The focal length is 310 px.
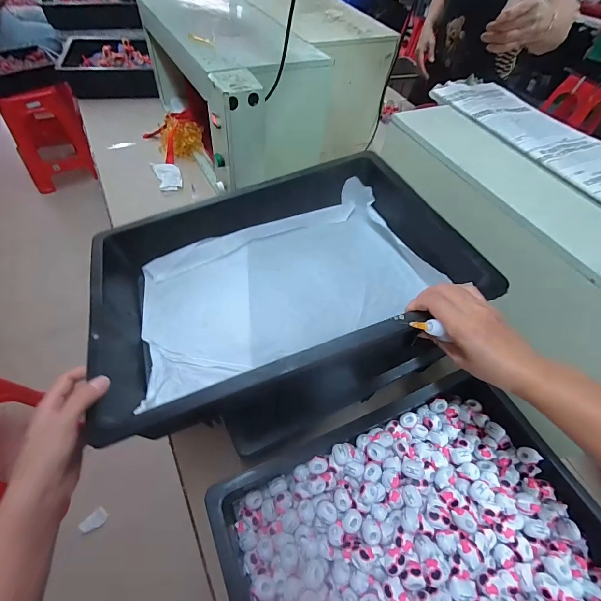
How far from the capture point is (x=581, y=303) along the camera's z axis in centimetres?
39.2

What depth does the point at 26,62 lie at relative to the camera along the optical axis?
1.53 m

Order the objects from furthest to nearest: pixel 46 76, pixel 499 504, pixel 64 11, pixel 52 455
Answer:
pixel 46 76 > pixel 64 11 > pixel 499 504 > pixel 52 455

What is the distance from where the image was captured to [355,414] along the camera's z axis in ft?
1.50

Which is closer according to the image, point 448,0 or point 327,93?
point 327,93

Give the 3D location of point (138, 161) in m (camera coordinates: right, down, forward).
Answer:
(-0.728, -0.617, 1.384)

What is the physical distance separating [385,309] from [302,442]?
0.22m

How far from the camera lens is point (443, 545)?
349 millimetres

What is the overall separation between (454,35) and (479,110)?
0.66 metres

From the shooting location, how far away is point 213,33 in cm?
66.6

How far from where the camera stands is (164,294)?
48.3 centimetres

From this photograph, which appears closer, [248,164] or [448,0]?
[248,164]

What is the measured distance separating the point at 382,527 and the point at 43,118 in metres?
2.31

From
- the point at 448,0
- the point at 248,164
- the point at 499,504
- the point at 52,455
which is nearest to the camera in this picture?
the point at 52,455

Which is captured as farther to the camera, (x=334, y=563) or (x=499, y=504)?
(x=499, y=504)

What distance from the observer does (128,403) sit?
0.34 metres

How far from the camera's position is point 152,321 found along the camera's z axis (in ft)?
1.47

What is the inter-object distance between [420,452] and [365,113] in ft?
3.05

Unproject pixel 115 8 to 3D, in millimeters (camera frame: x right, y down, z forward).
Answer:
(-857, -1340, 1446)

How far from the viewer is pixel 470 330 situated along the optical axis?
28.0cm

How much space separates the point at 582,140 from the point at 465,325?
0.53 metres

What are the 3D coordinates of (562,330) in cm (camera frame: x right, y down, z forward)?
(33.8, 4.0, 41.1)

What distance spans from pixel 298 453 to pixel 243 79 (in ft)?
2.11
